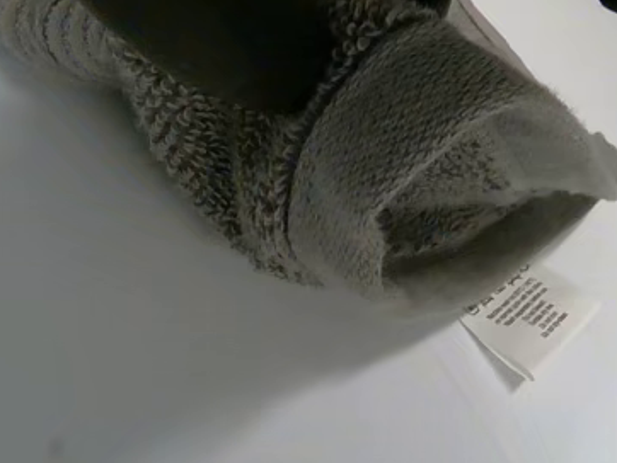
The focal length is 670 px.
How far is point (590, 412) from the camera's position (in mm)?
219

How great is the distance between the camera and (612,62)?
410 mm

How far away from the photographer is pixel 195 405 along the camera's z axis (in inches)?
5.80

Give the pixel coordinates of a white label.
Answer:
(527,322)

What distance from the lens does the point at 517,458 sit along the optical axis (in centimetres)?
19.2
